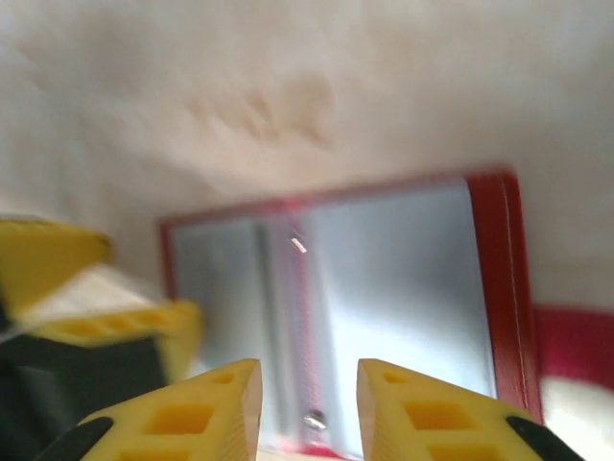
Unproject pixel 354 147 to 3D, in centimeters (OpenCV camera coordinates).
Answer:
(1.7, -3.2, 13.7)

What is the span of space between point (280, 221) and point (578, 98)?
0.10 m

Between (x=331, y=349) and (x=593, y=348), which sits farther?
(x=331, y=349)

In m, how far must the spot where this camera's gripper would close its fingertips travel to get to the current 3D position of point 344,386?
0.06

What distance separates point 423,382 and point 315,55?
0.12 metres

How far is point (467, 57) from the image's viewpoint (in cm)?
11.5

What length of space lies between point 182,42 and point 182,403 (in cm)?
16.7

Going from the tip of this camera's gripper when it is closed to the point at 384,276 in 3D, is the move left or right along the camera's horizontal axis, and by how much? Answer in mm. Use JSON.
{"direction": "right", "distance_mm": 27}

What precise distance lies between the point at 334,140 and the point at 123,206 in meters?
0.14

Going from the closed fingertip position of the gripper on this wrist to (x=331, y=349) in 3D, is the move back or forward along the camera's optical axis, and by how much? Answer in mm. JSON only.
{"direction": "forward", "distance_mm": 55}

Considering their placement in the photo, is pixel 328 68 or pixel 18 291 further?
pixel 18 291

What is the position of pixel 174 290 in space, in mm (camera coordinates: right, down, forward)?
(-69, 29, 195)

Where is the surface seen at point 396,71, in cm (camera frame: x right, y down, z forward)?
(3.0, -5.5, 12.7)

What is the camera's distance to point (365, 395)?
0.269ft

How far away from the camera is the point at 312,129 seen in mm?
146

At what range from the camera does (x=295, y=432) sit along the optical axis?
0.16 m

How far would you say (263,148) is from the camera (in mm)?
158

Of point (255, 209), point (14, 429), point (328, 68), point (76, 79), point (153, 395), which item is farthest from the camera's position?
point (76, 79)

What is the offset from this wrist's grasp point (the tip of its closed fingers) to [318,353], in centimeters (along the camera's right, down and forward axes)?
(0.4, 1.3, 5.9)

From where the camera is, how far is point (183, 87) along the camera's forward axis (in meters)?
0.18

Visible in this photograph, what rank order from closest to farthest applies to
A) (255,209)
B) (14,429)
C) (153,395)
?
(153,395) → (14,429) → (255,209)

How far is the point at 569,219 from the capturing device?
0.345 feet

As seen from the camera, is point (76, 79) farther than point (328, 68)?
Yes

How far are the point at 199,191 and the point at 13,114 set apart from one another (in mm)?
199

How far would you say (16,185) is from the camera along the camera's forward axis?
28.0 centimetres

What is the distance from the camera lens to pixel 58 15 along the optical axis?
232mm

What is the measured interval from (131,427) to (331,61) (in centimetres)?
12.9
